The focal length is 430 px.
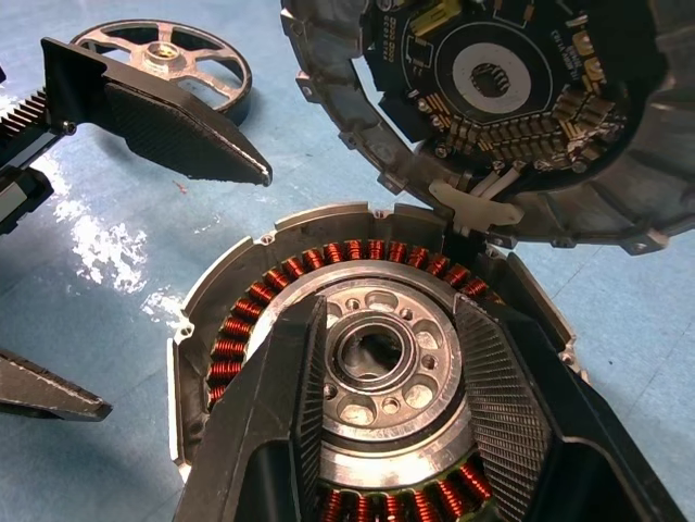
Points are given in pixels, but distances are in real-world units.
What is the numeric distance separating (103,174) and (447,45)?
16.9 cm

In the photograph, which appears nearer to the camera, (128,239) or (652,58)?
(652,58)

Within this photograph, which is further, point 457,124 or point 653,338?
point 653,338

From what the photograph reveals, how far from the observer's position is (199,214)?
17.6 cm

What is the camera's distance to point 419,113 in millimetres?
102

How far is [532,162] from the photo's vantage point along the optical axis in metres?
0.09

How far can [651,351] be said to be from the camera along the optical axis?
135 millimetres

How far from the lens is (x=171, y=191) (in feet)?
0.61

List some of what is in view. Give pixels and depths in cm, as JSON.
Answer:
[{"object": "hinged lid", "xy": [510, 98], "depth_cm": 8.4}]

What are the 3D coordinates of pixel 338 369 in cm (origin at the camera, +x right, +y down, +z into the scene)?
(-0.1, 2.6, 10.1)

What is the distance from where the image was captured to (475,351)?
84 millimetres

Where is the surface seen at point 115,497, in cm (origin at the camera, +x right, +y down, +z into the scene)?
(-6.0, 6.2, 11.1)

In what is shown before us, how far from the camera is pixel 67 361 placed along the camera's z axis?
0.14m

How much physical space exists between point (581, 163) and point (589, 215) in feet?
0.04

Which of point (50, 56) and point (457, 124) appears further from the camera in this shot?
point (50, 56)

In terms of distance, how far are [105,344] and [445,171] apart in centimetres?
11.9

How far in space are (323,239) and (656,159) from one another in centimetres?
8.5

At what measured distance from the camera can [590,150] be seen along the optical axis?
0.266ft
